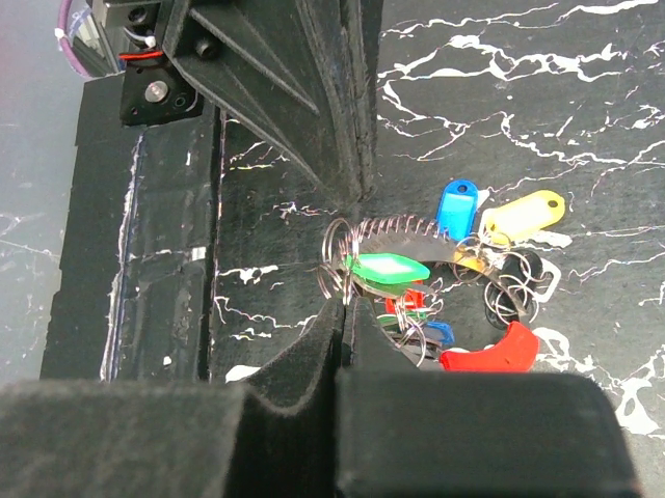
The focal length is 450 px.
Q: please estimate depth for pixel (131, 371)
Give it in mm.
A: 309
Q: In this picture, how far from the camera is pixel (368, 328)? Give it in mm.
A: 110
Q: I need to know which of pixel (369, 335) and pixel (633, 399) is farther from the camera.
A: pixel (633, 399)
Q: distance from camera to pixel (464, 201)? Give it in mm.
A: 267
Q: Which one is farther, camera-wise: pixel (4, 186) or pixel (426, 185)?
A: pixel (4, 186)
